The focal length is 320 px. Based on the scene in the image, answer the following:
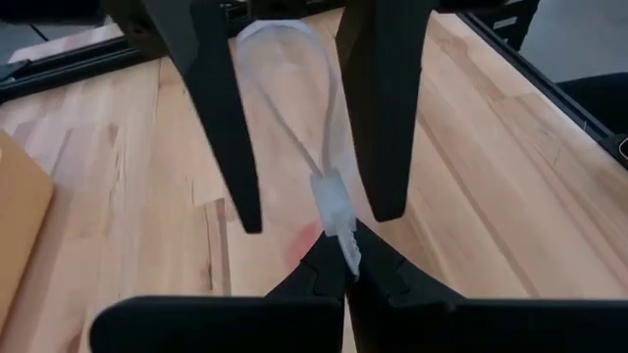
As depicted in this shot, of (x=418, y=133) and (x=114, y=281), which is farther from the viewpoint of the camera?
(x=418, y=133)

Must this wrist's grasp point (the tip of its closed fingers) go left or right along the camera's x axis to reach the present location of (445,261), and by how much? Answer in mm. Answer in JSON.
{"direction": "right", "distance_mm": 96}

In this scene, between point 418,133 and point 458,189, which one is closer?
point 458,189

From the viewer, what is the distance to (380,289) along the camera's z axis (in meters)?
0.06

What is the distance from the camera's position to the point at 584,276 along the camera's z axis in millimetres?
237

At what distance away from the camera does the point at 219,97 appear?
74 millimetres

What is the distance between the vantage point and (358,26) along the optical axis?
0.09 metres

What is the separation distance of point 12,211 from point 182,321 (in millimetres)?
395

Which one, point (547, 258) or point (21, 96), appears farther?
point (21, 96)

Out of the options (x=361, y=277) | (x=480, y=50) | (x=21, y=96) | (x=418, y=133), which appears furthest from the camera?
(x=21, y=96)

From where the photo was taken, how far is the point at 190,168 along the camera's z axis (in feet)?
1.21

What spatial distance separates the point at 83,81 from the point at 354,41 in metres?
0.59

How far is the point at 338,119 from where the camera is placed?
1.250 ft

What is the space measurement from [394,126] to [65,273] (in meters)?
0.37

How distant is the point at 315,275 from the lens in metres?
0.07

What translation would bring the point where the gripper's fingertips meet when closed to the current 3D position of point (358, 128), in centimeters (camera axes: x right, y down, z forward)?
(0.3, -3.5, -1.2)

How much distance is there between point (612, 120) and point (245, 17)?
51.8 cm

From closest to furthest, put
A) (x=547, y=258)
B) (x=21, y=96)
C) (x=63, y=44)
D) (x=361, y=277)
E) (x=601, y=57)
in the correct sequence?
(x=361, y=277)
(x=547, y=258)
(x=21, y=96)
(x=63, y=44)
(x=601, y=57)

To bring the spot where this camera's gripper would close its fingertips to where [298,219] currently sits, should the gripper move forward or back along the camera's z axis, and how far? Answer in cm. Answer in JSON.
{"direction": "forward", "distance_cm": 19.7}

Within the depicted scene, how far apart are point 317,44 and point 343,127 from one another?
0.17 m

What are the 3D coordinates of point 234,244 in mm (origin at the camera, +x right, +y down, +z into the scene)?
(-78, 61, 300)

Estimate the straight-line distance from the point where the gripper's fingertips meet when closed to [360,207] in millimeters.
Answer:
194

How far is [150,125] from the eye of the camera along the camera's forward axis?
1.406 ft

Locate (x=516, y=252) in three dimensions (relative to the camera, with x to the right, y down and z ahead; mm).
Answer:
(162, 59, 255)

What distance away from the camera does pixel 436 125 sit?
34.9cm

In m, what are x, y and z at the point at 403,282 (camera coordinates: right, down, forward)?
(0.017, 0.020, 0.063)

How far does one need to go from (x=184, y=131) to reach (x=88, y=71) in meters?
0.27
